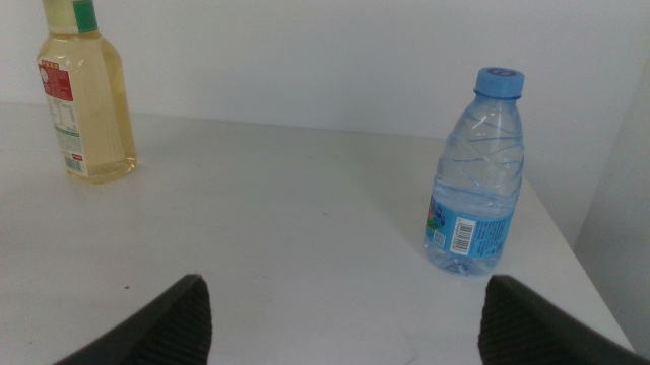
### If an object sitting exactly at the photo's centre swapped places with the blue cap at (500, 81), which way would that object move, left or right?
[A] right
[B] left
A

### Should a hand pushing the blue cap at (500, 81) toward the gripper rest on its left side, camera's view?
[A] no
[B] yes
A

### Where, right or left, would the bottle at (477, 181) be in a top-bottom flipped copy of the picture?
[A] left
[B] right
B

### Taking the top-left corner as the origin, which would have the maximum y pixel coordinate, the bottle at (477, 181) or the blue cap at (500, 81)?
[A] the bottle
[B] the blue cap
A

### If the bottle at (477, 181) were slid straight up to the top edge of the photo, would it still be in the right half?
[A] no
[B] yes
B

